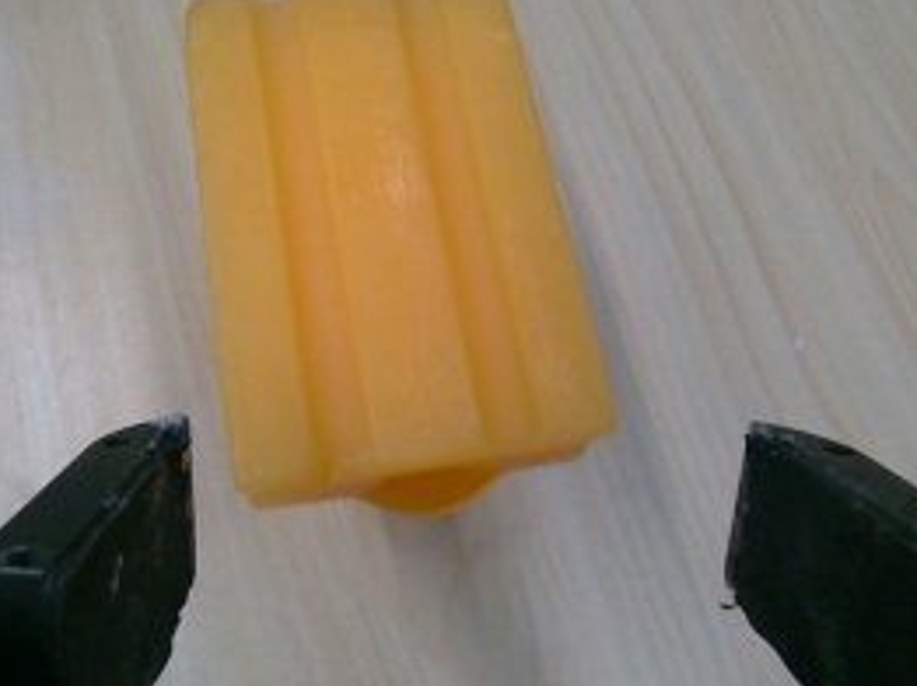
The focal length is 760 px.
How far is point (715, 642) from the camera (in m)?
0.213
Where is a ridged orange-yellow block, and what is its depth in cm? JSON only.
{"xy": [411, 362], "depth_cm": 13.9}
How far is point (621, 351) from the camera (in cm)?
23.5
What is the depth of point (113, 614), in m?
0.073
